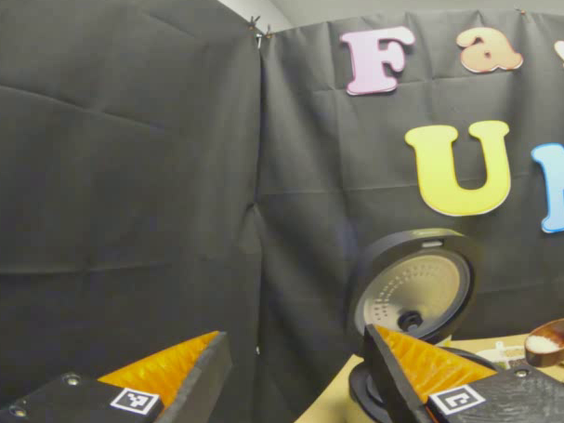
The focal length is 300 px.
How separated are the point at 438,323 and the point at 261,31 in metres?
1.449

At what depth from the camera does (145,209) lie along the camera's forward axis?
694 mm

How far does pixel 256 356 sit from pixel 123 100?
104.3cm

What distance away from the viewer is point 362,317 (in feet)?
1.479

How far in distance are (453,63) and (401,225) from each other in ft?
2.301

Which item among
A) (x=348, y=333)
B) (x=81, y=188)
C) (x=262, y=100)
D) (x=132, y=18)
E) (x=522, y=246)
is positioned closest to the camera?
(x=348, y=333)

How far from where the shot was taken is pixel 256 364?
982 millimetres

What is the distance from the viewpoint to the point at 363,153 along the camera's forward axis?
930 mm

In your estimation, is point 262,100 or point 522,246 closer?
point 522,246

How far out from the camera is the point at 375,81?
36.78 inches

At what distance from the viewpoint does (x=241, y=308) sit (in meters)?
0.962

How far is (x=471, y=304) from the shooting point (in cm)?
43.9

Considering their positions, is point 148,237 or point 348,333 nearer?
point 348,333

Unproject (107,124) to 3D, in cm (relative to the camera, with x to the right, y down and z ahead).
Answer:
(-42.3, -22.3, 59.3)

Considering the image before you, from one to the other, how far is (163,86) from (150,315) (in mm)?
711

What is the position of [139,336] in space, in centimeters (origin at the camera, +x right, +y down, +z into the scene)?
(-35.7, 36.1, 62.4)

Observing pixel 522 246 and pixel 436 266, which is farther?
pixel 522 246

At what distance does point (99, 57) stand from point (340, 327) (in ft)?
3.827

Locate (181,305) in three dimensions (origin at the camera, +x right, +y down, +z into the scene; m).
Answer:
(-0.279, 0.300, 0.757)

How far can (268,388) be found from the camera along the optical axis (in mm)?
1001

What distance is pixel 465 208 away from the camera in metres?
0.776

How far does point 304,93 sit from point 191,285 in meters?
0.859

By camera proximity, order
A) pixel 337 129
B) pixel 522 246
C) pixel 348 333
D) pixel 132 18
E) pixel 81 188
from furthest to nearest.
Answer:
pixel 337 129 > pixel 522 246 > pixel 132 18 > pixel 81 188 > pixel 348 333
